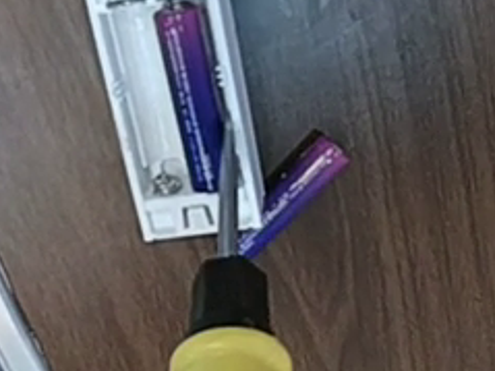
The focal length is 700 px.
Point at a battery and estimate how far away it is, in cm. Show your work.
Position in the image: (183, 25)
Endpoints: (176, 0), (214, 191)
Apparent size = sqrt((214 - 176)**2 + (191 - 0)**2) = 195 px
Actual size ~ 4.4 cm
Depth = focal length * actual size / apparent size = 700 * 4.4 / 195 = 15.8 cm
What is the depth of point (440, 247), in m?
0.20
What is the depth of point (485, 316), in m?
0.21
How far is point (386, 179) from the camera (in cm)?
19.2
